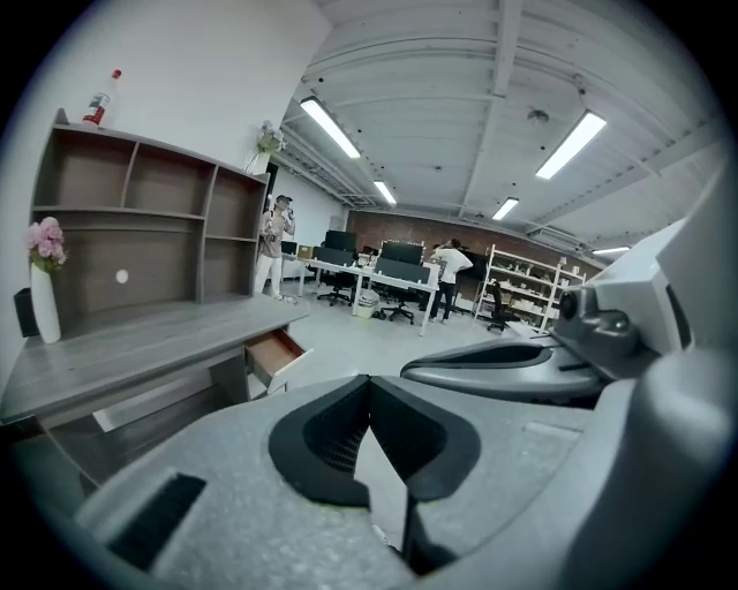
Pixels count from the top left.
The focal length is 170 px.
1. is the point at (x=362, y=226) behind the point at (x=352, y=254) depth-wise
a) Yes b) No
a
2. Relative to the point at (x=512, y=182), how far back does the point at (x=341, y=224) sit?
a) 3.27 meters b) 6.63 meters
a
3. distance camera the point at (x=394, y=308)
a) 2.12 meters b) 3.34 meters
b
